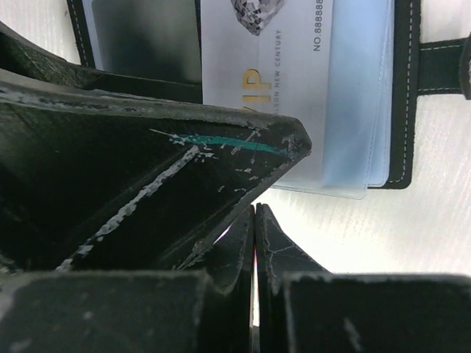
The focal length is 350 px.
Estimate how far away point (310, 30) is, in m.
0.15
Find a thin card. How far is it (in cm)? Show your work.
Location: (266, 16)
Edge pixels: (202, 80), (327, 81)
Apparent span = √((327 − 202)² + (81 − 80)²) = 125 px
Actual span ≈ 5.5 cm
Distance = focal length × actual span ÷ apparent span = 350 × 5.5 ÷ 125 = 15.4 cm
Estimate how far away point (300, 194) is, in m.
0.18
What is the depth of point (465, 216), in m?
0.16
